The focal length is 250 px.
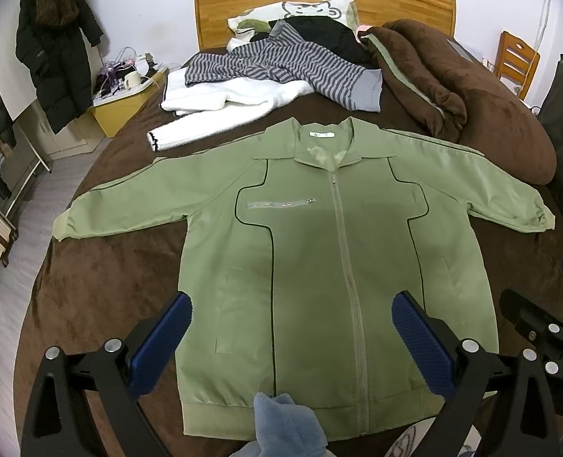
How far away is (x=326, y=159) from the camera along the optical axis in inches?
20.43

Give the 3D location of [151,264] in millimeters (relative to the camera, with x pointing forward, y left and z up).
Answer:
(395, 230, -65)

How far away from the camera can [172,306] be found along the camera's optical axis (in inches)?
3.65

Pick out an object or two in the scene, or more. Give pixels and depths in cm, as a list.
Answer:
- bed (97, 280): 36.9 cm
- green jacket (327, 248): 40.0 cm

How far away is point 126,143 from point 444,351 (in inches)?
31.61

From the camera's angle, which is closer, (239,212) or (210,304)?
(210,304)

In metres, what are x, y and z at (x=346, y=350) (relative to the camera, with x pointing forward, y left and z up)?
(0.297, -0.086, -0.165)

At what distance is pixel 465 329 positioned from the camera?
0.294 metres

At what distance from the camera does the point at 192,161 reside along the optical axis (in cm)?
52.8

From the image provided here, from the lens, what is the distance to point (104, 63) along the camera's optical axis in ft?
3.749

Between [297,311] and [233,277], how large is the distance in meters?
0.109

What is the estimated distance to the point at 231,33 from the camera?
3.398 feet

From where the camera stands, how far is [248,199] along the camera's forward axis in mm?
464

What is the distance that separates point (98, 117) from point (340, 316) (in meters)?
1.856

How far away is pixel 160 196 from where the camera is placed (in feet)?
1.539

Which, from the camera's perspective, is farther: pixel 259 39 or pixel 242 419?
pixel 259 39

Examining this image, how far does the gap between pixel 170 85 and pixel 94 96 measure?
0.987m

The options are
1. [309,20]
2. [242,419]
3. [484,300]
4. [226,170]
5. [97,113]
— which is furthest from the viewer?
[97,113]
